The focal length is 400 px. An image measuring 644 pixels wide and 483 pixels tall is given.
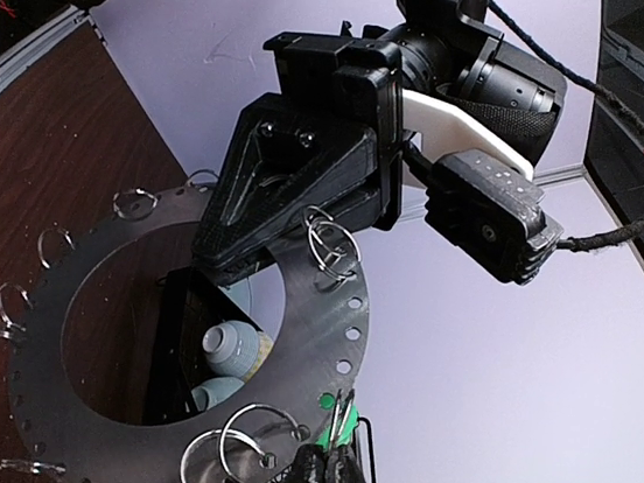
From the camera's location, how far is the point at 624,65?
2163mm

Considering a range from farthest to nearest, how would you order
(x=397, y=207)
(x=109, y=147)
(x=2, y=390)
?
(x=109, y=147) > (x=2, y=390) > (x=397, y=207)

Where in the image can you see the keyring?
[316,239]

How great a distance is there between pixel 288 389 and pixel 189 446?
31mm

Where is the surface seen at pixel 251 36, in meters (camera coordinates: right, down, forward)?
(-0.128, -0.373, 0.647)

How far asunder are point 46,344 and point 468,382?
71.7 centimetres

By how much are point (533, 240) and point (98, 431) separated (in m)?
0.150

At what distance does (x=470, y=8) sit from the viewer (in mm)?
209

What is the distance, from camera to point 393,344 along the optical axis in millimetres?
780

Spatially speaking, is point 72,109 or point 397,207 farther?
point 72,109

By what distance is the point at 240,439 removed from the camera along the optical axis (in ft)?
0.295

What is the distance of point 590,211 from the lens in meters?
0.813

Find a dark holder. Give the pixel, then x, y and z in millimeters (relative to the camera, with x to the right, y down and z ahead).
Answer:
[191,345], at (-223, 179, 638)

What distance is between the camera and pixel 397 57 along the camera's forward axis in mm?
145

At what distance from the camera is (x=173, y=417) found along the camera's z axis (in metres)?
0.449

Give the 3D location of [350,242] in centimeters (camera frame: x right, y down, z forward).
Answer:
(1.0, 0.0, 14.0)

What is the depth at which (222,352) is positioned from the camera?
0.625 m

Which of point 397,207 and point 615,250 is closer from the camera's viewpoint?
point 397,207

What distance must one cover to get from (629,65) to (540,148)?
3.076 m
